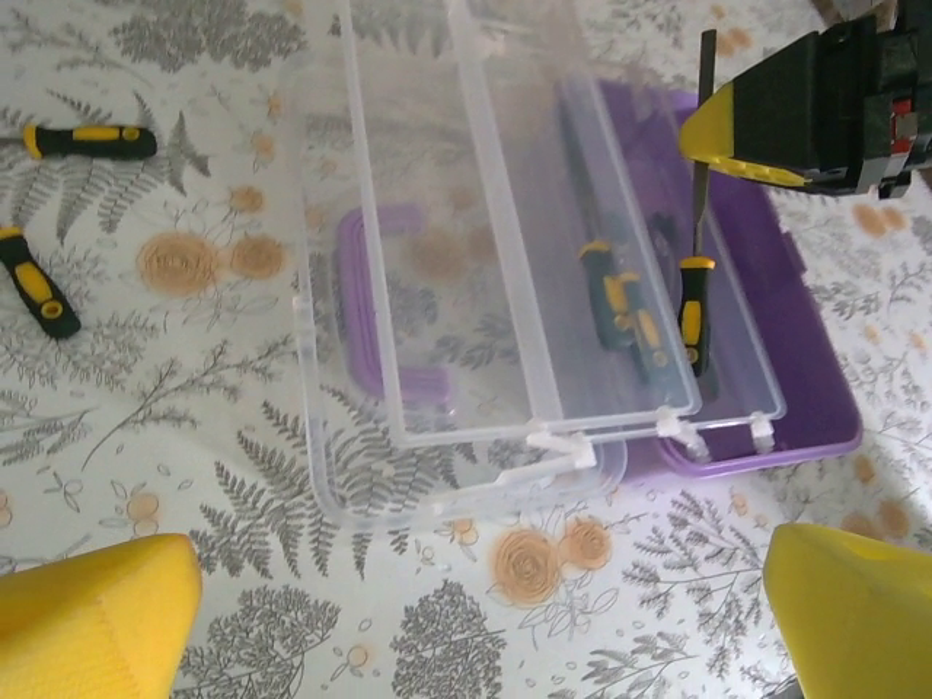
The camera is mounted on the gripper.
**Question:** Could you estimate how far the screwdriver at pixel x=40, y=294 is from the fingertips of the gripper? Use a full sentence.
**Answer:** From the fingertips, the distance to the screwdriver at pixel x=40, y=294 comes to 279 millimeters.

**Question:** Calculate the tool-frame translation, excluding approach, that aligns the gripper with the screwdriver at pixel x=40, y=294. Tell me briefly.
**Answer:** It's 209 millimeters to the left and 22 millimeters down.

